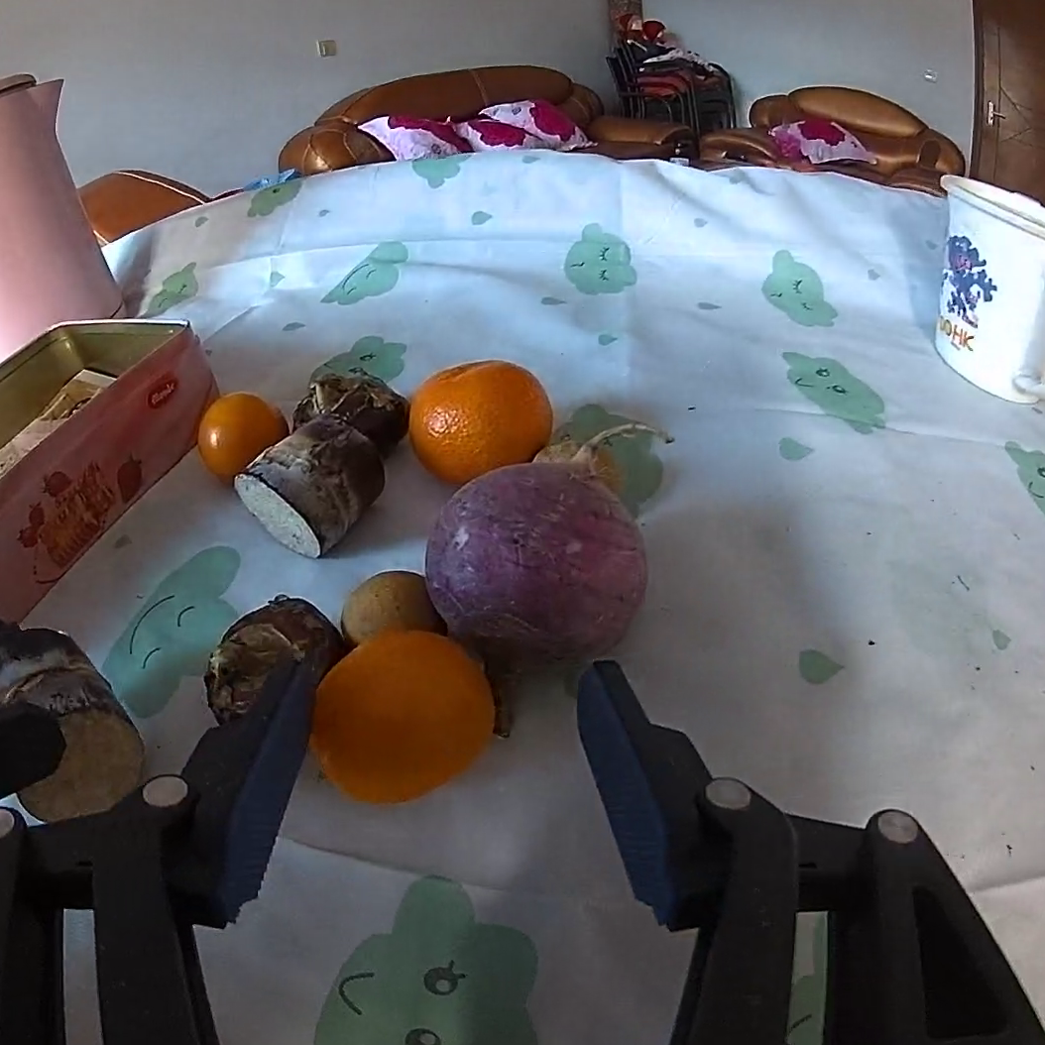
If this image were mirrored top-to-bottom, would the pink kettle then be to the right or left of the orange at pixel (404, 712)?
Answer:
left
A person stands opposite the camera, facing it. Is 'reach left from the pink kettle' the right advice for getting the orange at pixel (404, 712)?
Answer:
yes
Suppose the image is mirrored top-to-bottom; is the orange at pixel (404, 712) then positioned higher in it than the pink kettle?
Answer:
yes
